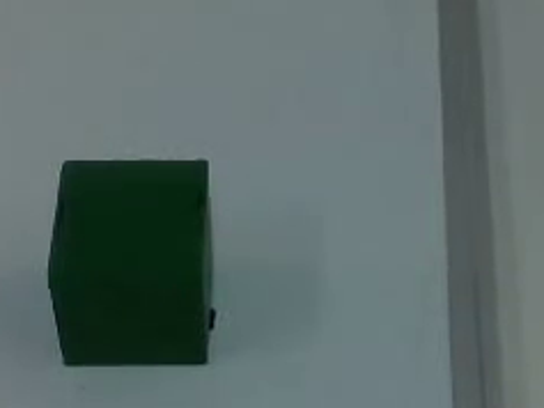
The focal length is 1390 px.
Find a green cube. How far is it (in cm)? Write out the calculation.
Location: (134, 228)
Endpoints: (129, 161), (129, 363)
Apparent span = 363 - 161 = 202 px
Real span: about 6.8 cm
Distance = focal length * real span / apparent span = 1390 * 6.8 / 202 = 46.8 cm
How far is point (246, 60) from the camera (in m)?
0.575
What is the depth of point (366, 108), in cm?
55.4
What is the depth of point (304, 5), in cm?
59.7
